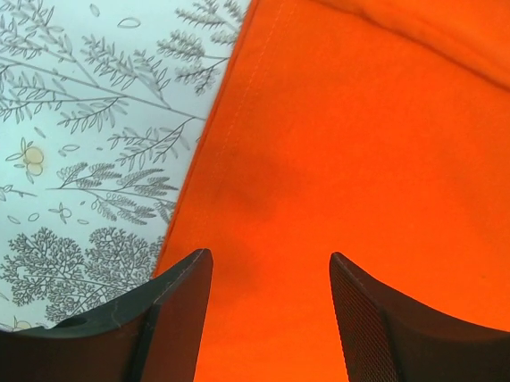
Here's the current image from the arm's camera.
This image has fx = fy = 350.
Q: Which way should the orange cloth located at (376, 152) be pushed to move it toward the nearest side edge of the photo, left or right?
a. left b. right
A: b.
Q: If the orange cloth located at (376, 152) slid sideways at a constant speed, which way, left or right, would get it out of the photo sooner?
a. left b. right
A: b.
